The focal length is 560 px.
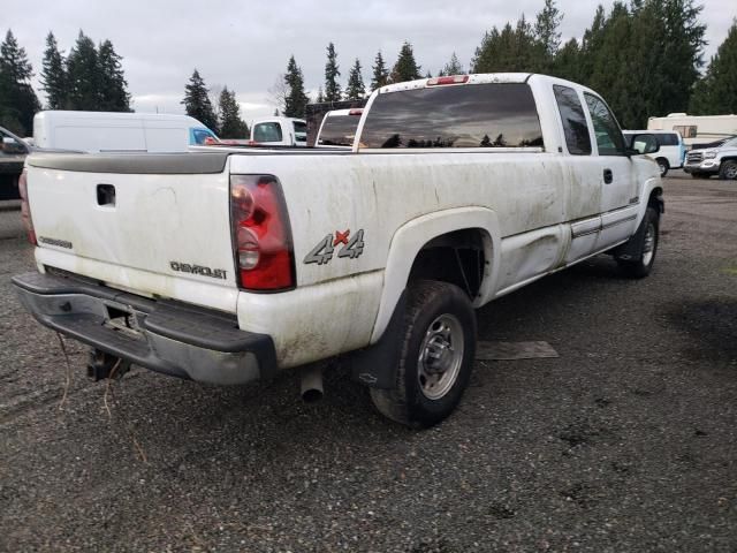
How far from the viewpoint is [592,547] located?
2084mm

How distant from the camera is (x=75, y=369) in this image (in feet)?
12.1

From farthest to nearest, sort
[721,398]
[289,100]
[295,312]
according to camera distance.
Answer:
[289,100] → [721,398] → [295,312]

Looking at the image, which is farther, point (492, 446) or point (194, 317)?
point (492, 446)

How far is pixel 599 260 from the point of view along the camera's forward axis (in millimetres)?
7168

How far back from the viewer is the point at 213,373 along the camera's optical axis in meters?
2.08

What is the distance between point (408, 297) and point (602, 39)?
2456 inches

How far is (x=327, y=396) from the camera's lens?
335 centimetres

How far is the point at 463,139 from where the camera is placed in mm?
4160

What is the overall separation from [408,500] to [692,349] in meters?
2.80

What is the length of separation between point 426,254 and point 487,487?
1.30 m

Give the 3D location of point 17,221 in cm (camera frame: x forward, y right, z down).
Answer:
(1102, -693, -108)

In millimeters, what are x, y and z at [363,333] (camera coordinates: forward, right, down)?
(2418, -22, 247)

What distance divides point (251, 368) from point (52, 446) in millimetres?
1419

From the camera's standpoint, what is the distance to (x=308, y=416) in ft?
10.1

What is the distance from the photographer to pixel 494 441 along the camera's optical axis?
2822mm

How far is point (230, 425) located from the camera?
297 cm

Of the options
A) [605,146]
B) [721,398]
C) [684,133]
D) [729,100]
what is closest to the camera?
[721,398]

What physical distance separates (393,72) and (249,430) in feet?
248

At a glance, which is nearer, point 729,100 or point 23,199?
point 23,199

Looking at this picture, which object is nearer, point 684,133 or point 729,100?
point 684,133

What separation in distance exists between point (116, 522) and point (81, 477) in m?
0.43

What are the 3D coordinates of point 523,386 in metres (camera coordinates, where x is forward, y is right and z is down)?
(3.47, 0.96, 0.68)
